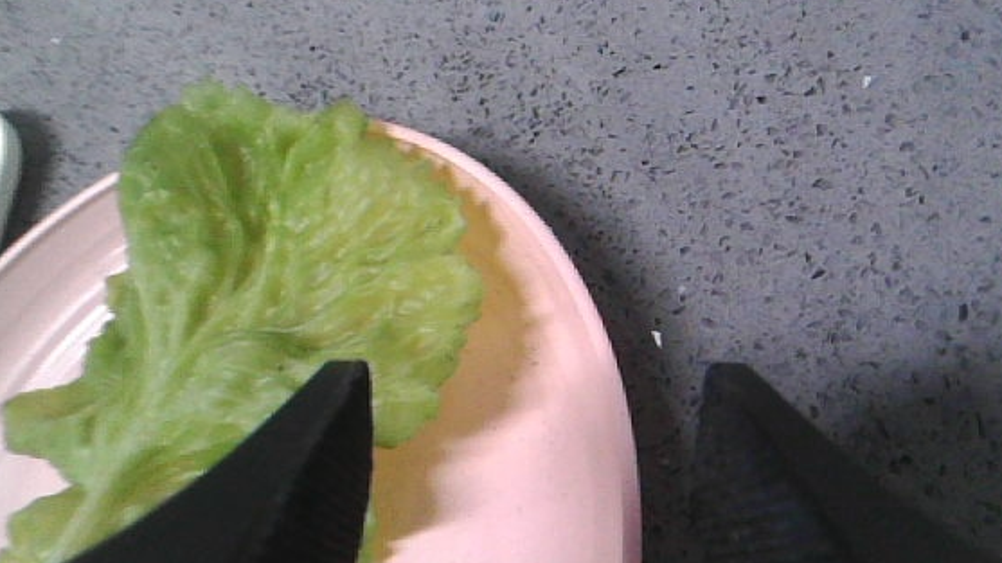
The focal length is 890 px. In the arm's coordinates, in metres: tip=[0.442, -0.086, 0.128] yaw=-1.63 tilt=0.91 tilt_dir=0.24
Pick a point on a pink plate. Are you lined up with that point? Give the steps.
Pink plate: at (509, 504)
Where the gripper would land, going straight down: (638, 495)
Gap right in the image ~ -0.029 m
Gap up in the image ~ 0.001 m
Image right, in the arm's axes = (cos(yaw), sin(yaw)) = (cos(-1.63), sin(-1.63)) = (-0.059, -0.998)
Image up, in the arm's axes = (-sin(yaw), cos(yaw)) = (0.998, -0.059)
Move = gap right * image right + gap up * image up = -0.029 * (-0.059, -0.998) + 0.001 * (0.998, -0.059) = (0.003, 0.029) m
Target = tip + move = (0.442, -0.086) + (0.003, 0.029) = (0.445, -0.057) m
Distance to move = sqrt(0.003**2 + 0.029**2) = 0.029 m
Lined up (within 0.02 m)? 0.029 >= 0.02, so no
